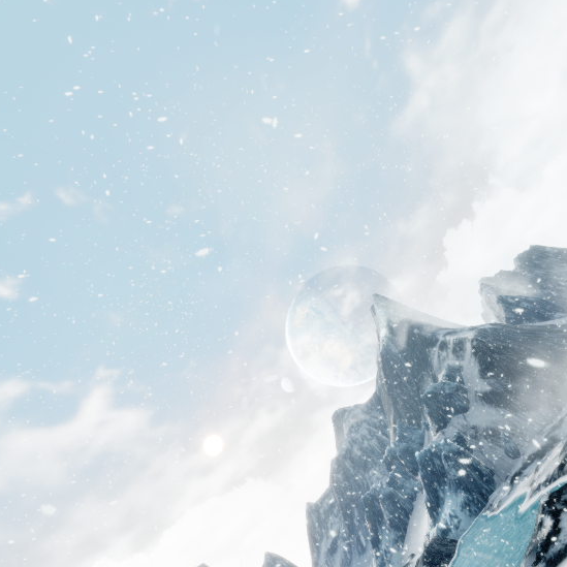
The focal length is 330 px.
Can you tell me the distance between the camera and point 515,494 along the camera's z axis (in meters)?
21.9

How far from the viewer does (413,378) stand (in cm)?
5609

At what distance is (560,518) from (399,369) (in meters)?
50.1

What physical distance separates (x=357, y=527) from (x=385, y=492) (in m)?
44.6

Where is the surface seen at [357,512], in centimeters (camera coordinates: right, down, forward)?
(1775, 5361, 7941)

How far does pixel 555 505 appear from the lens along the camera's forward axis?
38.6 feet

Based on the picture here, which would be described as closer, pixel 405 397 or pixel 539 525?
pixel 539 525

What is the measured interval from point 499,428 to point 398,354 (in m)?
29.8

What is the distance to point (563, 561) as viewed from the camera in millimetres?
10061

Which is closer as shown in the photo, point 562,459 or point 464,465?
point 562,459

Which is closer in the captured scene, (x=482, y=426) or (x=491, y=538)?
(x=491, y=538)

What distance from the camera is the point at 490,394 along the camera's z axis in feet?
115

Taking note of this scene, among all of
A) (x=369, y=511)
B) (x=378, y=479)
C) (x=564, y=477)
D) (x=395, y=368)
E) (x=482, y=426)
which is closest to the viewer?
(x=564, y=477)

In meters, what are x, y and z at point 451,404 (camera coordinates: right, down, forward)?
(19.77, 14.06, 38.78)

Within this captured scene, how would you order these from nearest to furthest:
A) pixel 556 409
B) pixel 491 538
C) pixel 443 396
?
pixel 491 538
pixel 556 409
pixel 443 396

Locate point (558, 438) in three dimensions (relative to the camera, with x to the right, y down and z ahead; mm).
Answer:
(18849, 10567, 22693)

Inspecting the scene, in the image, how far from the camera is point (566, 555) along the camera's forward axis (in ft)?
33.2

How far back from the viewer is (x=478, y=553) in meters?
20.0

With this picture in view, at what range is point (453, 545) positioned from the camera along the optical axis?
79.8ft

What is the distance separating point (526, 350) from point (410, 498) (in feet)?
74.5

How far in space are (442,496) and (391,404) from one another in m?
28.0

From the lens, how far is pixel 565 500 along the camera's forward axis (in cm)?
1175

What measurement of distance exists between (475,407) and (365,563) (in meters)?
57.6
